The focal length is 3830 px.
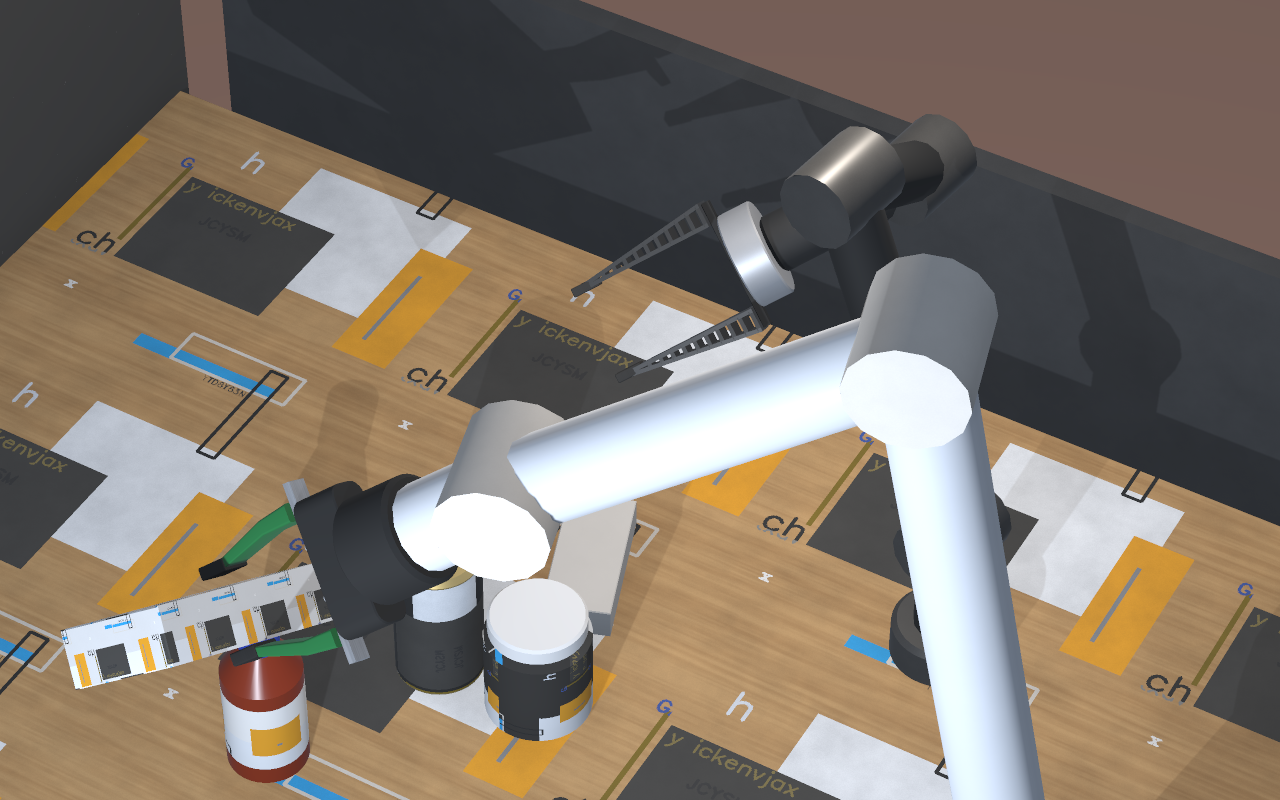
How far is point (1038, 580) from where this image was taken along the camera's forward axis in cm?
289.0

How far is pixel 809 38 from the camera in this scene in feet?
14.475

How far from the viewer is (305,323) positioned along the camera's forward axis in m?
3.082

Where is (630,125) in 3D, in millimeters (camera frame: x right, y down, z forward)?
(-8, -227, 3168)

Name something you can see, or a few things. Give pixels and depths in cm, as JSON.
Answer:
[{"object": "jar", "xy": [538, 660], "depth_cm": 270.8}, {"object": "bottle", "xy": [265, 716], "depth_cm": 269.2}]

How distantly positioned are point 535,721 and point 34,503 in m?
0.458

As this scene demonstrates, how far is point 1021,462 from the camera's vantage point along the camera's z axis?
2978mm

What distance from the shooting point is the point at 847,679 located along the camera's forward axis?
281.8cm

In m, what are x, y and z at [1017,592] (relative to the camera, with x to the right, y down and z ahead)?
(0.284, 0.145, 2.881)

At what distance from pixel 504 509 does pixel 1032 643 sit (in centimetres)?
67.3

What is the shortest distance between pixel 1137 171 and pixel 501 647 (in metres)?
1.725

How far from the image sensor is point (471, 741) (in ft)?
9.095

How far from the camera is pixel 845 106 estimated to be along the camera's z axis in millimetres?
3043

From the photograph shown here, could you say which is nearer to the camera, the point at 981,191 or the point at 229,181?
the point at 981,191

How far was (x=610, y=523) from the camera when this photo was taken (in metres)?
2.892

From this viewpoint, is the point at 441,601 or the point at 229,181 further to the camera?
the point at 229,181

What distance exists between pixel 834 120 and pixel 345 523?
80.3 cm
